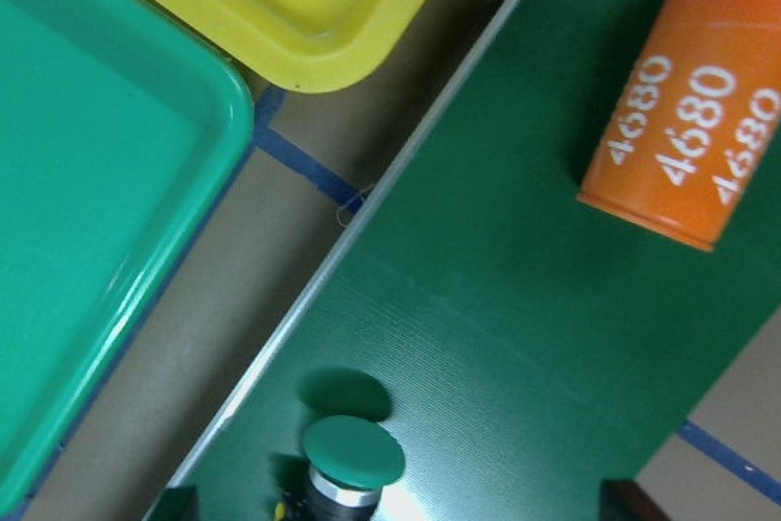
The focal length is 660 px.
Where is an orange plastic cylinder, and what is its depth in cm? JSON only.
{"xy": [702, 105], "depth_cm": 19.7}
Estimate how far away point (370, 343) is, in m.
0.250
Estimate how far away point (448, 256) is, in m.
0.244
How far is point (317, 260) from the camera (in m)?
0.313
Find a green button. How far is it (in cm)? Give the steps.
Position in the image: (348, 448)
Endpoints: (306, 436), (403, 468)
Span in the image = sqrt((403 - 306)^2 + (468 - 436)^2) = 102 px
Actual span ≈ 4.0 cm
Depth = focal length * actual span / span in the image = 660 * 4.0 / 102 = 25.9 cm
